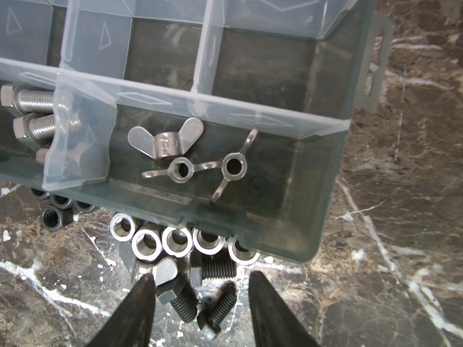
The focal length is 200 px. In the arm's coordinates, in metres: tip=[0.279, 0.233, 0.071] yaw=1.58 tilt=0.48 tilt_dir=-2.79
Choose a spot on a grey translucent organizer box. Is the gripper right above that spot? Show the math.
Grey translucent organizer box: pixel (271, 65)
Where the gripper would land: (212, 244)
Error right in the image ≈ 0.043 m
Error up in the image ≈ 0.122 m
Image right, in the arm's axes = (cos(yaw), sin(yaw)) = (cos(1.58), sin(1.58)) = (-0.009, 1.000)
Image up, in the arm's axes = (-sin(yaw), cos(yaw)) = (-1.000, -0.009)
Move = error right · image right + error up · image up = 0.043 · (-0.009, 1.000) + 0.122 · (-1.000, -0.009) = (-0.122, 0.042) m
Goal = tip + move = (0.279, 0.233) + (-0.122, 0.042) = (0.157, 0.275) m
Length of the move = √((-0.122)² + 0.042²) = 0.129 m
Lined up (within 0.02 m)? 0.129 ≥ 0.02, so no
